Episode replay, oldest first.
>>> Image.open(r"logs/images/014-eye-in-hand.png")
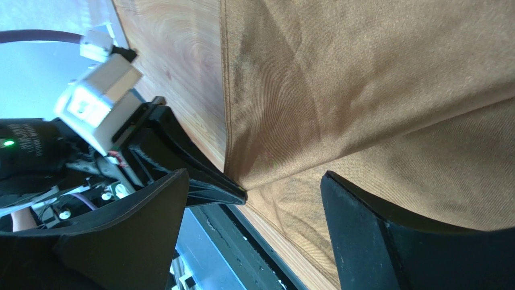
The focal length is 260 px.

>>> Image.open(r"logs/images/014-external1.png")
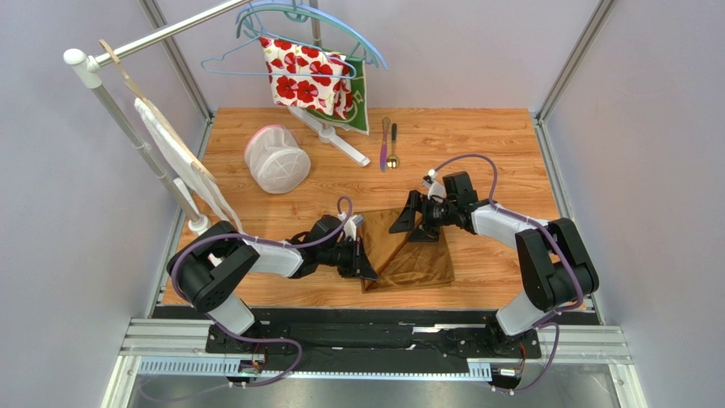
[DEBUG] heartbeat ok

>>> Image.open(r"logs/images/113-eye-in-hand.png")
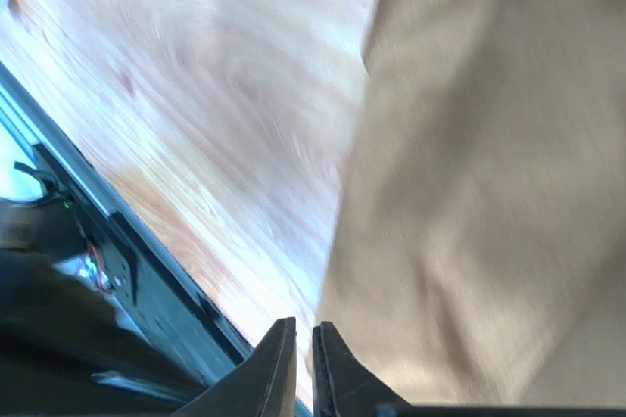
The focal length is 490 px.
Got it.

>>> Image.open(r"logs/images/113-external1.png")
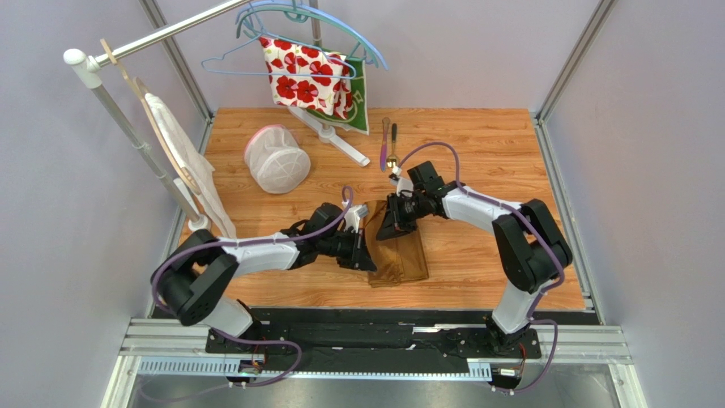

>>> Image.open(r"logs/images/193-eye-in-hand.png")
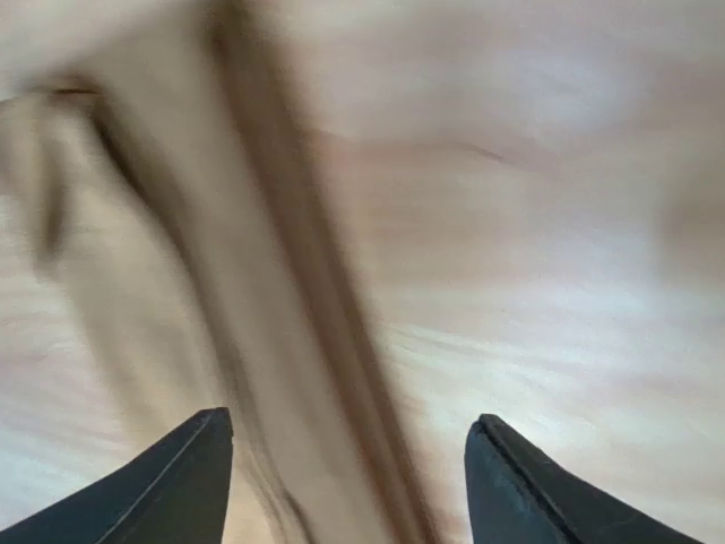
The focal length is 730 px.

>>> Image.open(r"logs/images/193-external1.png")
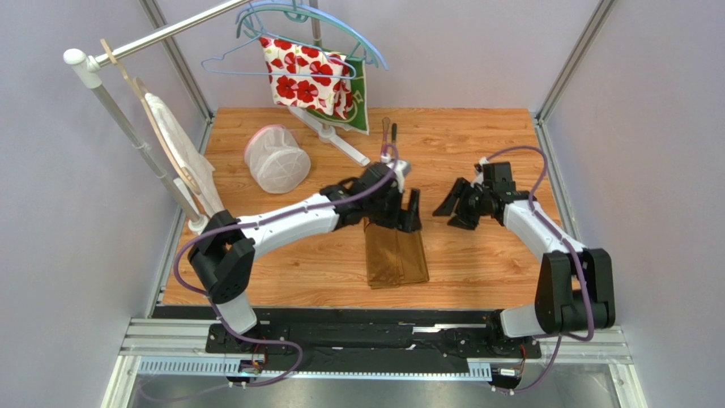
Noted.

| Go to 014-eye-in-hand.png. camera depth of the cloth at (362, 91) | 5.7 in |
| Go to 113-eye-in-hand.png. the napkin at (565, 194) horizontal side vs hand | right |
